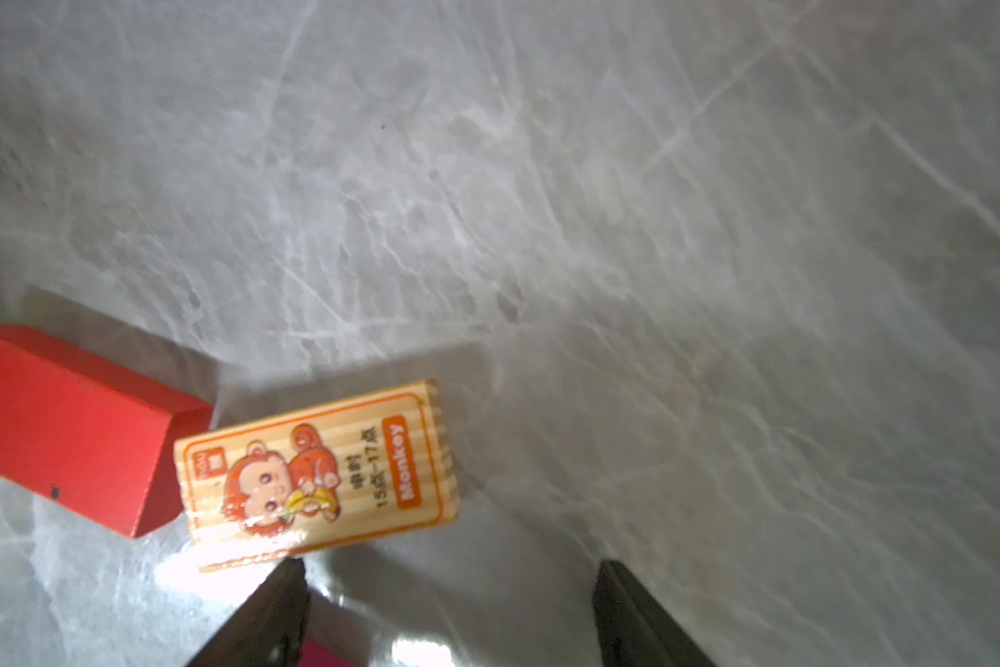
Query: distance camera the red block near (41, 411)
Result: Around 9.8 cm.
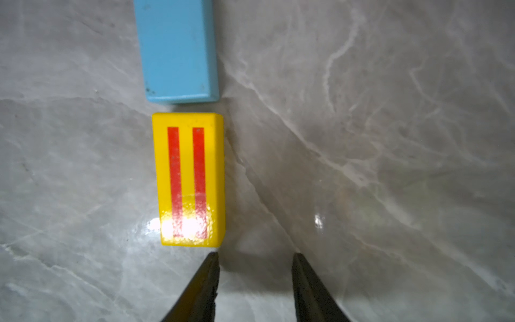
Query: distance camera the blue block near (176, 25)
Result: Around 7.3 cm.
